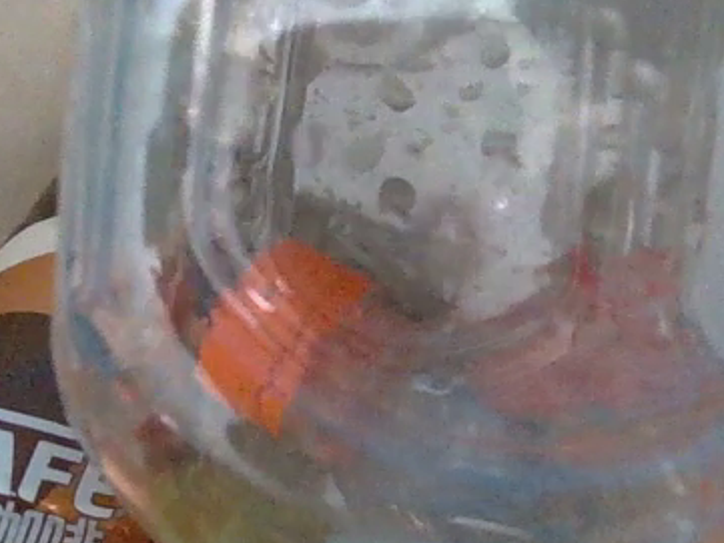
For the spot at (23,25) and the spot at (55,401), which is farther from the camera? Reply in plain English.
The spot at (23,25), I'd say.

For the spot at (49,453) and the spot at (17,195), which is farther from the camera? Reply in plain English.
The spot at (17,195), I'd say.

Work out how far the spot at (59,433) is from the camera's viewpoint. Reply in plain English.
It's roughly 0.123 m from the lens.

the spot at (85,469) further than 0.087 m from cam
Yes

